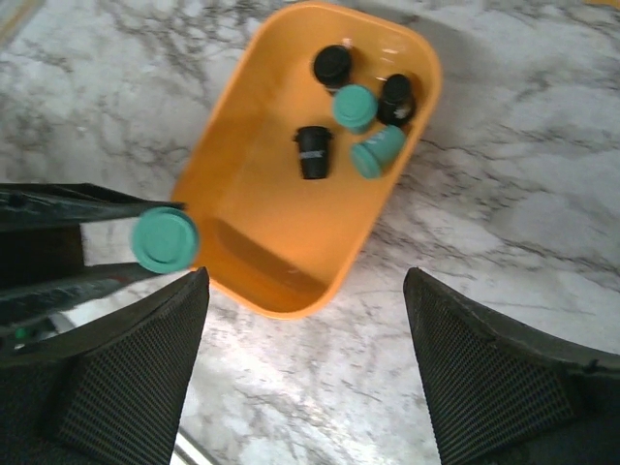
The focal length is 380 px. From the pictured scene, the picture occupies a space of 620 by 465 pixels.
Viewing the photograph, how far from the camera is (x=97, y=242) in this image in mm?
414

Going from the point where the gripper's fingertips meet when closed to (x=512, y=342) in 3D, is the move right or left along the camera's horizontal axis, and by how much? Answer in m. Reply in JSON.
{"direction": "right", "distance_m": 0.047}

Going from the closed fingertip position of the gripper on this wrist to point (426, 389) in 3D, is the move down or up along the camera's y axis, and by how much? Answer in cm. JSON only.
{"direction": "down", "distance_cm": 3.1}

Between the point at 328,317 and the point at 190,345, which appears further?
the point at 328,317

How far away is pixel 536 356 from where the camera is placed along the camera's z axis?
2.64 inches

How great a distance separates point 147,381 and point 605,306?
1.072 ft

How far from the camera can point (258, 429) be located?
13.53 inches

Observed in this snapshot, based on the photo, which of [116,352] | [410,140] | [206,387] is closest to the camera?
[116,352]

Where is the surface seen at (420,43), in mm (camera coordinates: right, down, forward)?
(80, -141, 278)

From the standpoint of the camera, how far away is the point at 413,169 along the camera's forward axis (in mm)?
335

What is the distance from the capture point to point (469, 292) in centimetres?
31.2

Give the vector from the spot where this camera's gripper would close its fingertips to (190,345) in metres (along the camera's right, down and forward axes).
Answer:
(-0.035, 0.019, -0.023)

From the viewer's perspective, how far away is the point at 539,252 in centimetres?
30.2

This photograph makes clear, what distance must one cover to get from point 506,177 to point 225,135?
24.3 centimetres

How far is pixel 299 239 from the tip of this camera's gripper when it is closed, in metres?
0.203

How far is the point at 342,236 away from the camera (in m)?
0.340

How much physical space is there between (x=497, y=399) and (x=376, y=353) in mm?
262

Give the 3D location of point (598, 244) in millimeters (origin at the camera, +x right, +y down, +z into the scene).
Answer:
(222, 8, 291)

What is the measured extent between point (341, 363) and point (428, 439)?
9.1 cm

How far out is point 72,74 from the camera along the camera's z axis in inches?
17.86

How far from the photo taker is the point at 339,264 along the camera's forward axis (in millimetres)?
337

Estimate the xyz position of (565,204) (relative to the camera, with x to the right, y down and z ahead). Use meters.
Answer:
(0.202, -0.024, 0.301)

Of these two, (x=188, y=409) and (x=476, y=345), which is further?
(x=188, y=409)

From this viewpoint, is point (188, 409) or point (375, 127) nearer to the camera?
point (375, 127)

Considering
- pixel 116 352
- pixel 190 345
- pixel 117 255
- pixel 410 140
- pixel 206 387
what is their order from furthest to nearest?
pixel 117 255 > pixel 206 387 > pixel 410 140 > pixel 190 345 > pixel 116 352

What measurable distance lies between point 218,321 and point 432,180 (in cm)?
23.7

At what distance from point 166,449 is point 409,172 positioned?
0.287m
